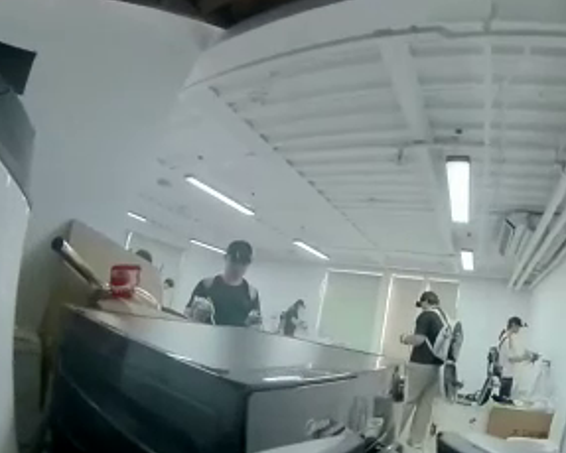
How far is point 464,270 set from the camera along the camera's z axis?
4.036 meters

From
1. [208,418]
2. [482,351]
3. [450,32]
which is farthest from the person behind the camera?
[482,351]

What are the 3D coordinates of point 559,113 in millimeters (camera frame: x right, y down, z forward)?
(1853, -971, 1528)

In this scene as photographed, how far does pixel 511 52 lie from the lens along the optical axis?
1376mm

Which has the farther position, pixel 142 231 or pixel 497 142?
pixel 142 231

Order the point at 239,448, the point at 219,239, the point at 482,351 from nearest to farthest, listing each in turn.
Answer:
the point at 239,448, the point at 482,351, the point at 219,239

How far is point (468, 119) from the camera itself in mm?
2048

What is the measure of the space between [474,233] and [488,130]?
240.5 centimetres

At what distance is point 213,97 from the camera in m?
2.771

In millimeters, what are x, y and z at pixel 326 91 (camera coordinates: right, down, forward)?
(289, -1085, 2388)

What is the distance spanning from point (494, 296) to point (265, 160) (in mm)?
3808

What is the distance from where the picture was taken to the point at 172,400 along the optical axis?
0.291 metres

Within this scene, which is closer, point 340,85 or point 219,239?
point 340,85

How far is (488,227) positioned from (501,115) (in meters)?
2.156

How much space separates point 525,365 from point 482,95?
3538 mm

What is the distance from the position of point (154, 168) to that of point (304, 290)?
110.85 inches

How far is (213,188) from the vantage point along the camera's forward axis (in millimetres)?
4214

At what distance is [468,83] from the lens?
69.10 inches

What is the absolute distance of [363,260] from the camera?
15.674 feet

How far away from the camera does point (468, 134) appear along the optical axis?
2.202 metres

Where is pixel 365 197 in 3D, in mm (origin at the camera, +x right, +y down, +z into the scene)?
(1077, -409, 3965)

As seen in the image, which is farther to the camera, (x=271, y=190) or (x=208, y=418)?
(x=271, y=190)

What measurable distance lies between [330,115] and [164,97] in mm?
1401
